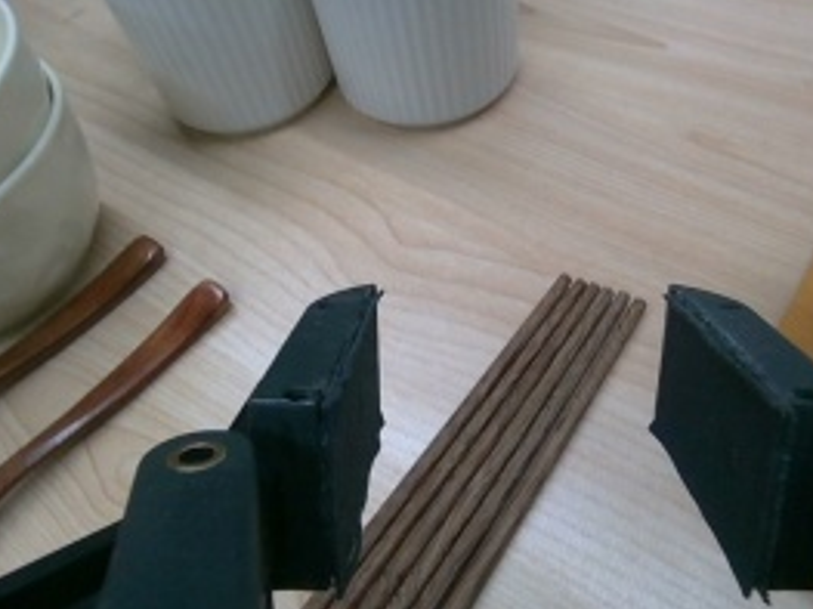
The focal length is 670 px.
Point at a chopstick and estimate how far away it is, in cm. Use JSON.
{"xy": [446, 520], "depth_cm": 19.1}
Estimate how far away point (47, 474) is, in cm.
21.8
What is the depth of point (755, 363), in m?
0.080
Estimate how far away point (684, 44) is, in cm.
31.5
